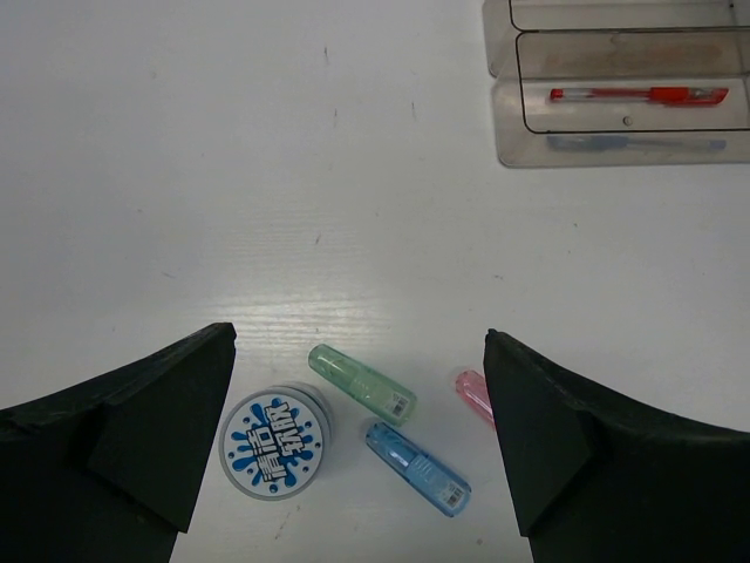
(1) How wide is the green capsule at (387, 398), for grasping purposes, in cm?
Solution: I'd put it at 2.4 cm.
(2) Do you know how wide the blue pen at (436, 481) is, in cm?
Solution: I'd estimate 2.4 cm.
(3) Need the green capsule at (387, 398)'s length. In cm, please.
Solution: Estimated 8.4 cm.
(4) Tell me the actual length of the blue pen at (436, 481). In cm, please.
Solution: Probably 8.6 cm.
(5) Is the blue pen at (436, 481) nearer to the camera than the red pen at (677, 96), or the other way round?
Solution: The blue pen is closer.
(6) What's the distance from my viewpoint to the pink capsule at (470, 384), in cm?
Solution: It's roughly 33.9 cm from the lens.
(7) Kindly provide the distance between the green capsule at (387, 398) and the pink capsule at (470, 384). In cm, please.
Solution: roughly 6.3 cm
